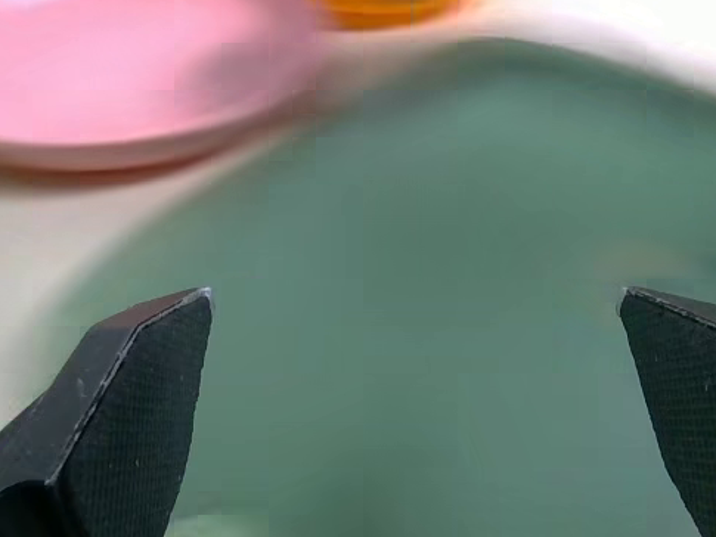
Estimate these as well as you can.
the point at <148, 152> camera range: 23 cm.
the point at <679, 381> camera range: 8 cm.
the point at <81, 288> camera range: 18 cm.
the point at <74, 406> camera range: 6 cm.
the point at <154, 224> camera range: 21 cm.
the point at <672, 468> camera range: 9 cm.
